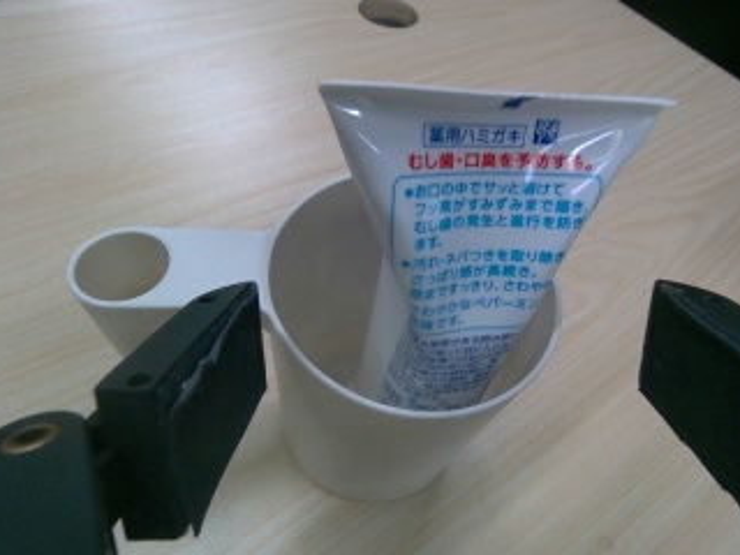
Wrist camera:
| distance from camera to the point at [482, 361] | 11 centimetres |
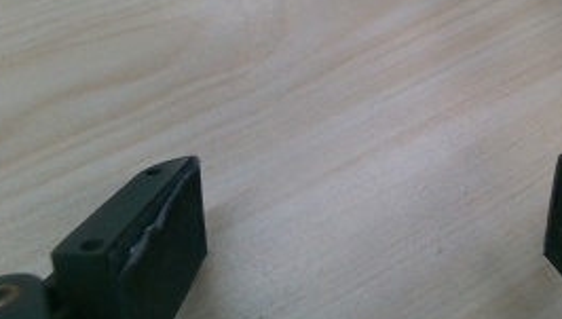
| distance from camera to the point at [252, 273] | 11 centimetres |
